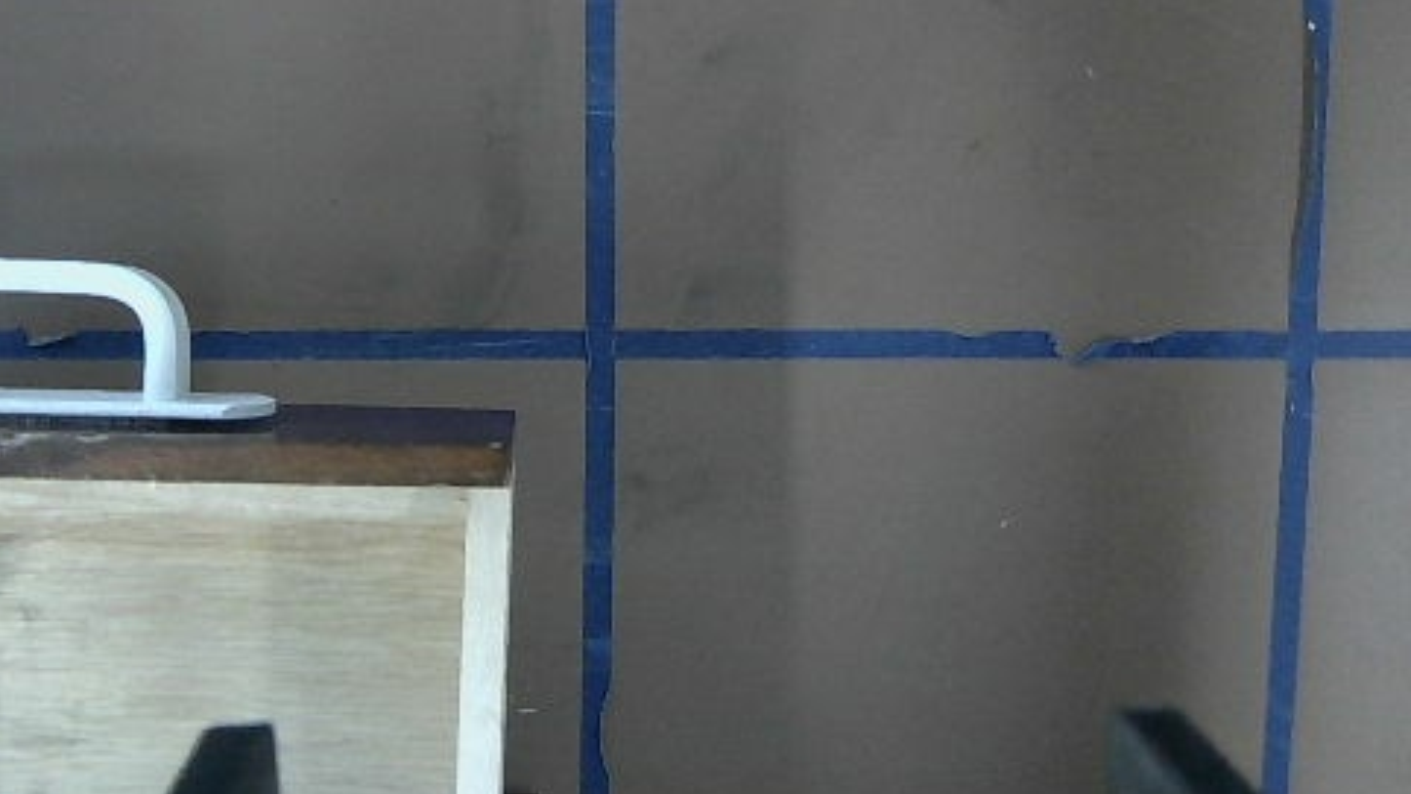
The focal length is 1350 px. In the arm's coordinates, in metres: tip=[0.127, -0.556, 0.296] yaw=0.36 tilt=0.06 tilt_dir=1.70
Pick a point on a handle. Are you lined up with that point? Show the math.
Handle: at (171, 394)
Where the gripper would land: (609, 391)
Gap right in the picture ≈ -0.103 m
Gap up in the picture ≈ 0.023 m
Picture right, in the arm's axes = (cos(yaw), sin(yaw)) = (cos(0.36), sin(0.36)) = (0.936, 0.352)
Picture up, in the arm's axes = (-sin(yaw), cos(yaw)) = (-0.352, 0.936)
Move = gap right × picture right + gap up × picture up = -0.103 × (0.936, 0.352) + 0.023 × (-0.352, 0.936) = (-0.105, -0.015) m
Goal = tip + move = (0.127, -0.556) + (-0.105, -0.015) = (0.022, -0.571) m
Distance to move = √((-0.105)² + (-0.015)²) = 0.106 m
Lined up (within 0.02 m)? 0.106 ≥ 0.02, so no
